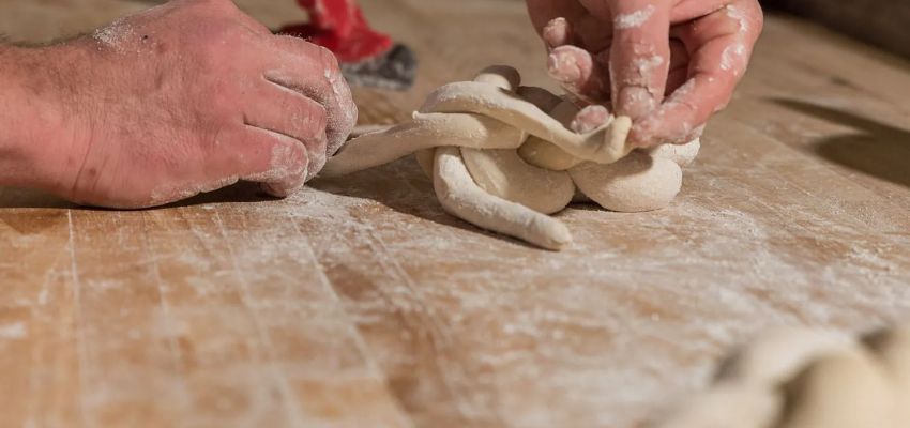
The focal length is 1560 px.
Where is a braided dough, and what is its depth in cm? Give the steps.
Position in the image: (518, 156)
Opposite edges: (351, 140), (679, 179)
Size in pixels = √((679 − 351)² + (179 − 140)²) = 330 px
Real size ≈ 22.0 cm
Distance from the camera = focal length × real size ÷ size in pixels = 1560 × 22.0 ÷ 330 = 104.0 cm
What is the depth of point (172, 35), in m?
1.02
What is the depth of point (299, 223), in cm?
102.4
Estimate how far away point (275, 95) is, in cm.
102.8
